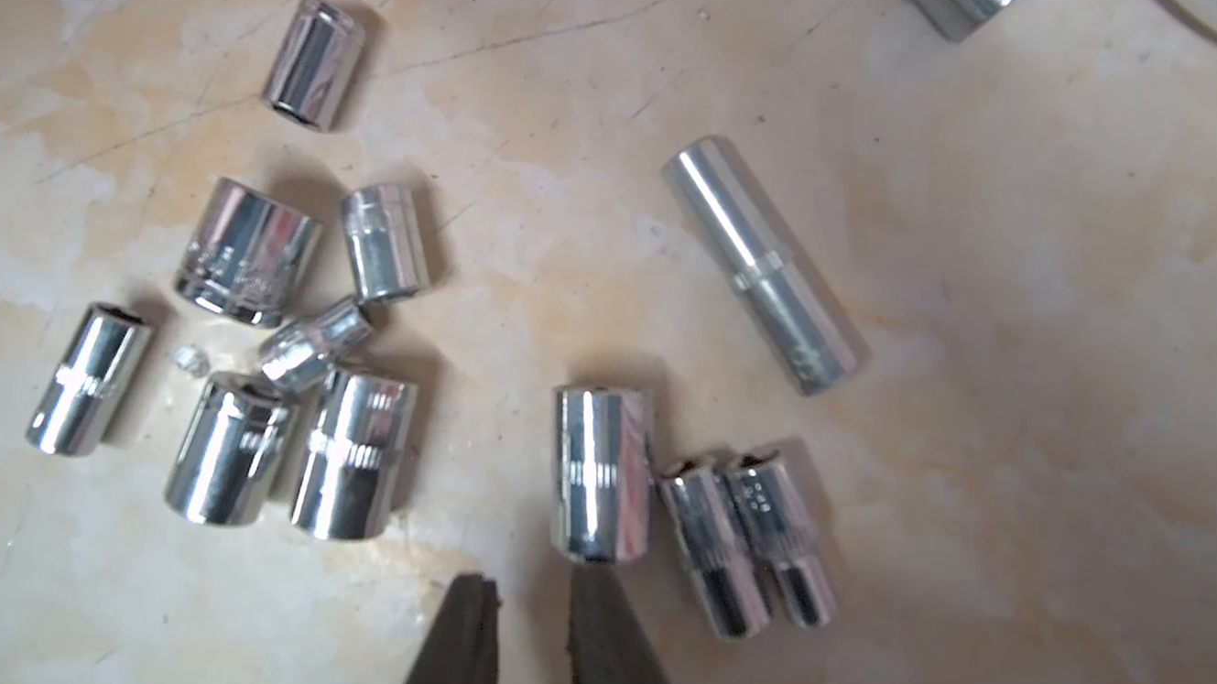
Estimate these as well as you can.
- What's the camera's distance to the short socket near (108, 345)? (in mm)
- Roughly 115 mm.
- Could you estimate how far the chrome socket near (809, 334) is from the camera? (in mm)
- Roughly 115 mm.
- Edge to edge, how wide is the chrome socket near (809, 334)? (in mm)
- Roughly 13 mm.
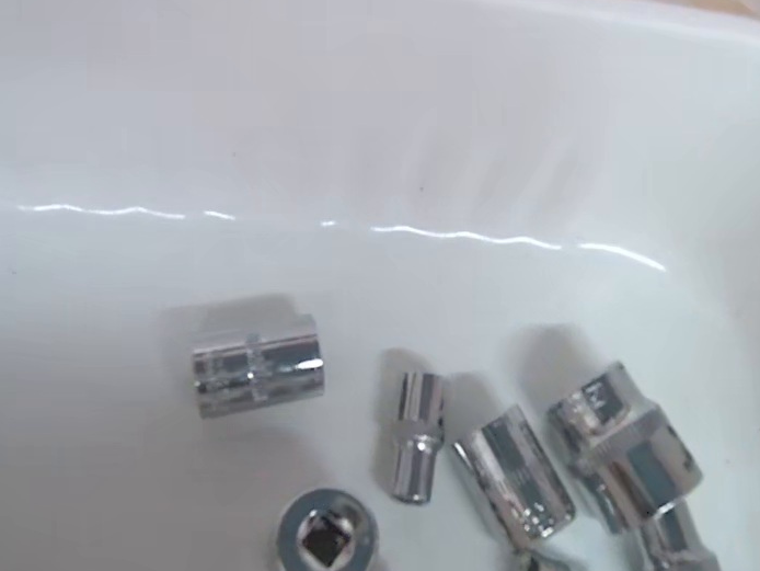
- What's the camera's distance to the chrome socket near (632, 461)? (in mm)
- Roughly 154 mm.
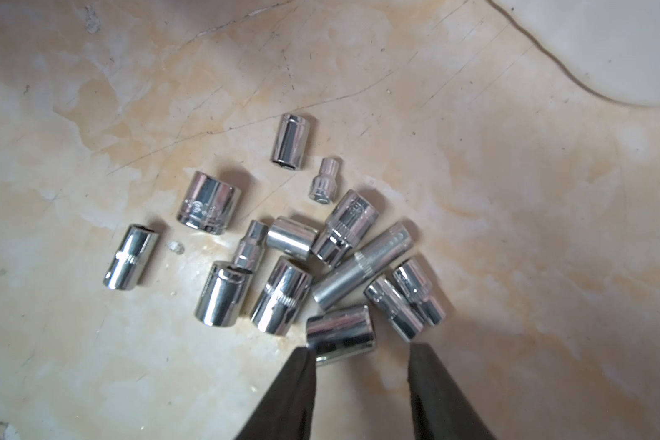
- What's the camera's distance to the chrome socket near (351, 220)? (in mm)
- Roughly 116 mm.
